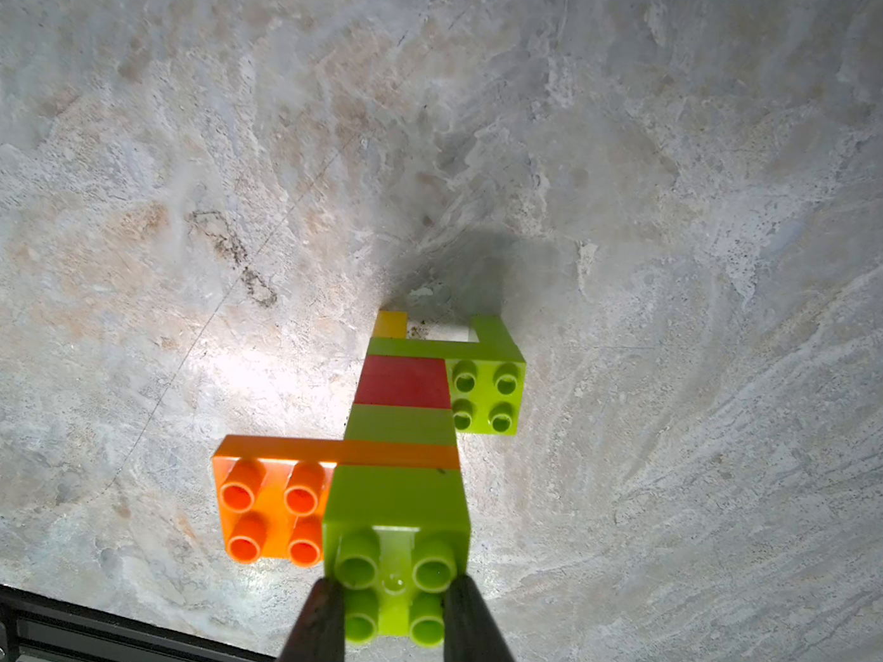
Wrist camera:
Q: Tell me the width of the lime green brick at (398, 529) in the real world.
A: 2.9 cm, roughly.
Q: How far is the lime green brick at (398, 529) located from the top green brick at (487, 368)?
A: The distance is about 9.8 cm.
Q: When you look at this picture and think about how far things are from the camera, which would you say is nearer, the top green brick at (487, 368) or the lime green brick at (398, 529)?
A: The lime green brick is closest.
